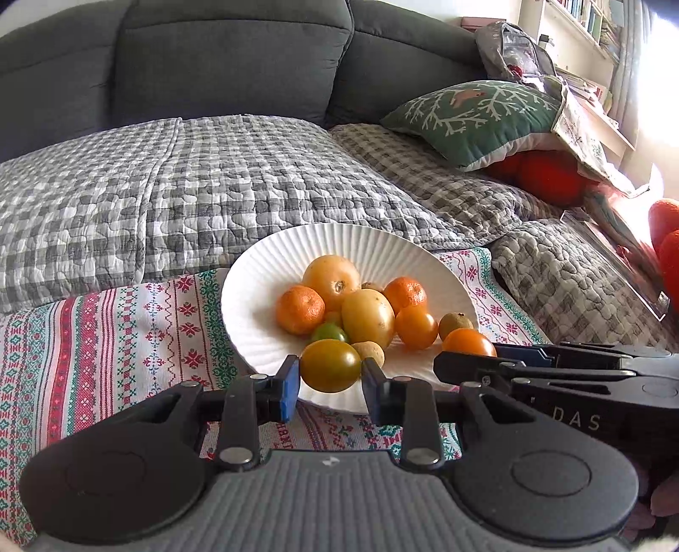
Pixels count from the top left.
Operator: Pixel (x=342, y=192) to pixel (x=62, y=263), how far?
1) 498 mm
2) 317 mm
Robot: 2) 317 mm
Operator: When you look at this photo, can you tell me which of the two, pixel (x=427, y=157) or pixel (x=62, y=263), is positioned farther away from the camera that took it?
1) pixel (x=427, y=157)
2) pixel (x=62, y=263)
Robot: 1) pixel (x=427, y=157)
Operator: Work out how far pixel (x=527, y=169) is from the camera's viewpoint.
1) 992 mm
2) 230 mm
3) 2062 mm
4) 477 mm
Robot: 4) 477 mm
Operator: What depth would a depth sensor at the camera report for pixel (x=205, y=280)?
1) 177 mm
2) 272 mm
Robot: 2) 272 mm
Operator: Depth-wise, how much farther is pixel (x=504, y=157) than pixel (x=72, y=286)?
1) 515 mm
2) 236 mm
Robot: 2) 236 mm
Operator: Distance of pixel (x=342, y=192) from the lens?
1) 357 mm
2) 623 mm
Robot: 1) 357 mm
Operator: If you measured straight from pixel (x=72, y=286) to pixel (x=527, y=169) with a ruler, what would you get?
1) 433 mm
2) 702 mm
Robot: 2) 702 mm
